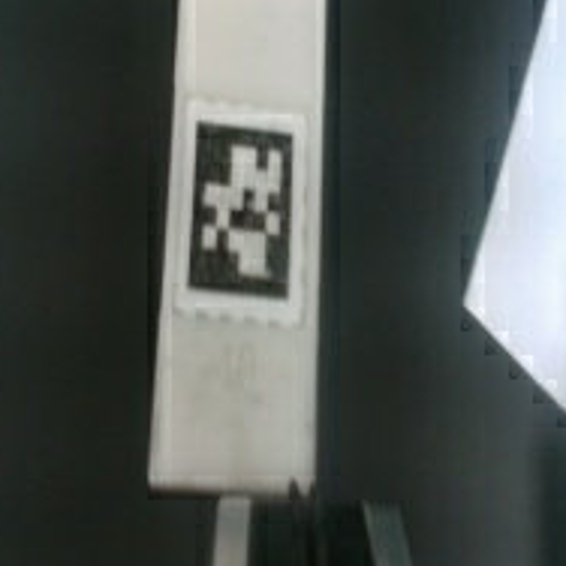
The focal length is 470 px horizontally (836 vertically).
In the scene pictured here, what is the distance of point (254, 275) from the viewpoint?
0.092 m

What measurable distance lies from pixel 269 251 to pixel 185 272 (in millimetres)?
16

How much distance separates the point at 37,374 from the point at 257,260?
0.195 feet

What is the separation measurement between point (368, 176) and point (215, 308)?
0.054 metres

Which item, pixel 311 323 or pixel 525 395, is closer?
pixel 311 323

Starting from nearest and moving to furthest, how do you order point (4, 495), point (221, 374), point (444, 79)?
point (221, 374) < point (4, 495) < point (444, 79)

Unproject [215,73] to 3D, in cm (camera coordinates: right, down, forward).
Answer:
(-1.4, -2.4, 9.6)

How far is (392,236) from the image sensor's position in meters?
0.125

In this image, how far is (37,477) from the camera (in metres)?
0.110

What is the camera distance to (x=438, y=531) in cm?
11.8

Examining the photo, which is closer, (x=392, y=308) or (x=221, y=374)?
(x=221, y=374)

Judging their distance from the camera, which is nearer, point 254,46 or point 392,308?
point 254,46

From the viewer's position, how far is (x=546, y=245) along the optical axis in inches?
5.08

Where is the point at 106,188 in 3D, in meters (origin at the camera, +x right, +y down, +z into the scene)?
(-0.045, -0.014, 0.120)

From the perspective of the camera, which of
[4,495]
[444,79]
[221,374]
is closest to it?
[221,374]

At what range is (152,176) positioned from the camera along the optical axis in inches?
4.78

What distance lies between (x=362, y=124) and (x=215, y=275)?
0.056 metres

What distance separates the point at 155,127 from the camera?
123mm

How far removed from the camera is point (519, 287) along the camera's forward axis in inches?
5.00

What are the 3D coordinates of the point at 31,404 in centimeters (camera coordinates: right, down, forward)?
(-6.0, 1.6, 11.2)

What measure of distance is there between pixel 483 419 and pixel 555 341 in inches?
0.92

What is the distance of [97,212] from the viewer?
0.391 feet

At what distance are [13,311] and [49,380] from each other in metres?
0.013
